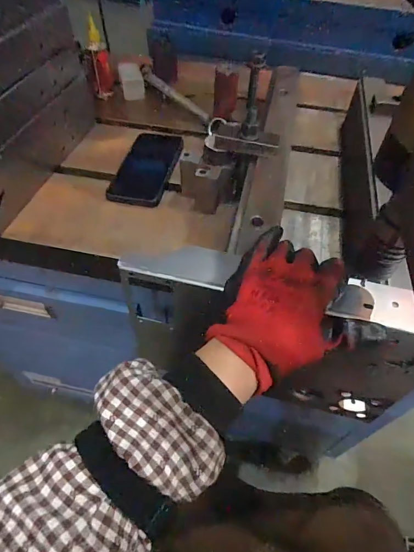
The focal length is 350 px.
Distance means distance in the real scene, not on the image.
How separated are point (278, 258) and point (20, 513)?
25.0 centimetres

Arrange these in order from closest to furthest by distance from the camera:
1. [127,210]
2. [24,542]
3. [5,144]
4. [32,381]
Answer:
[24,542] < [5,144] < [127,210] < [32,381]

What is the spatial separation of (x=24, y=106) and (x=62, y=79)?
9.7cm

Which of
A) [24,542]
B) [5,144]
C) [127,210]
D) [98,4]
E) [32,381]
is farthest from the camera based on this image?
[32,381]

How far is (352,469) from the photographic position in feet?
3.295

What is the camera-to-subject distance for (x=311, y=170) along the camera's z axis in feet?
1.831

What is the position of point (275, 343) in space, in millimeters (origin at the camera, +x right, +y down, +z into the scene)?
(51, 50, 261)

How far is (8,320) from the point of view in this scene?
2.843ft

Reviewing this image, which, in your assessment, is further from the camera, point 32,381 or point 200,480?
point 32,381

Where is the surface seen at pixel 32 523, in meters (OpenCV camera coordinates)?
(-0.094, 0.133, 0.189)

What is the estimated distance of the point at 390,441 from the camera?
1019 mm

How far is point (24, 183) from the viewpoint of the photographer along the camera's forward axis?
1.587 feet

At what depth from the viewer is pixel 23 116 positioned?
17.78 inches

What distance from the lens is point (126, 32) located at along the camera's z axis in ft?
3.142

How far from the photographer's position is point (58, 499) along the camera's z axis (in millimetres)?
199

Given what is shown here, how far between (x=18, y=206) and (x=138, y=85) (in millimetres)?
363

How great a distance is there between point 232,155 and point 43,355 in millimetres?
775

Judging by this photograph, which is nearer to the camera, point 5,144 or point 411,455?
point 5,144

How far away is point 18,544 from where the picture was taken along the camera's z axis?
0.611 feet

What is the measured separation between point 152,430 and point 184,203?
34.3 centimetres

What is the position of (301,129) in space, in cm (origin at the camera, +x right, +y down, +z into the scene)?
(17.1, -26.6, 63.7)

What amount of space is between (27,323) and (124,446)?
0.798 m

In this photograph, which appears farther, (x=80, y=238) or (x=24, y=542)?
(x=80, y=238)
